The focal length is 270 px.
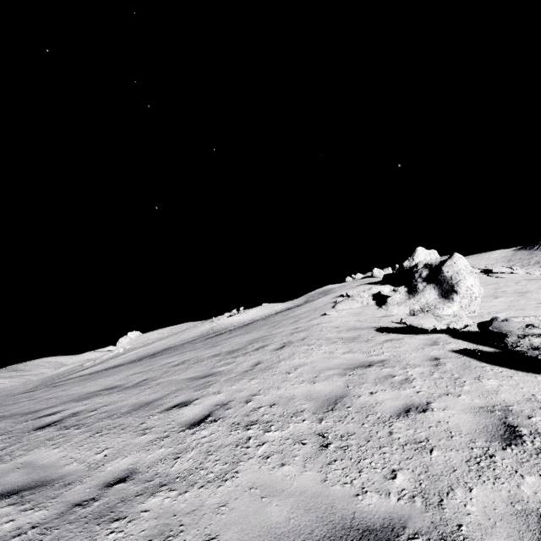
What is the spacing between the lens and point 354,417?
388 centimetres

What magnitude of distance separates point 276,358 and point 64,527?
5115 millimetres

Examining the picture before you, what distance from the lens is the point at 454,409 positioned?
11.9 ft

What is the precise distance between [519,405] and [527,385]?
827 mm

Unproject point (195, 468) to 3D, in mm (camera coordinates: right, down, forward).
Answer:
(-904, 2396, 3270)

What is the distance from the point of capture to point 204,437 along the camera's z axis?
3.94 m

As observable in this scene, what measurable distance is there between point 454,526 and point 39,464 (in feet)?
17.9

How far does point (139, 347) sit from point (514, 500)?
54395 millimetres

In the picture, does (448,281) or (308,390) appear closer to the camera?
(308,390)

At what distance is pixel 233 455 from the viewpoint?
3408 millimetres

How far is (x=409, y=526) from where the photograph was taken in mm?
2070

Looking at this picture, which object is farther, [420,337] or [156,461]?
[420,337]

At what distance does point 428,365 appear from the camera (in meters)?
5.31

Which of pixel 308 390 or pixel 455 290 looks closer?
pixel 308 390

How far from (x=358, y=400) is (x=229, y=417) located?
2.11 meters

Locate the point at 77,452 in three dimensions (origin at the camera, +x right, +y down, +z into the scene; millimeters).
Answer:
(-3052, 2878, 4273)

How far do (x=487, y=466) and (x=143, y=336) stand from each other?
64.9 metres

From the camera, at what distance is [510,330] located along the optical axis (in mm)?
5977

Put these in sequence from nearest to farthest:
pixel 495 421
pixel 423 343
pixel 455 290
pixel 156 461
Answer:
pixel 495 421 → pixel 156 461 → pixel 423 343 → pixel 455 290

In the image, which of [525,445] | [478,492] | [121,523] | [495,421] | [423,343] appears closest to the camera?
[478,492]

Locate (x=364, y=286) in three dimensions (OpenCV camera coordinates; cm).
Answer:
(691, 121, 1983)

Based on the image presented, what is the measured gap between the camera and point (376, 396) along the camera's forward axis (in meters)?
4.40

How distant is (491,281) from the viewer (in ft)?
53.0
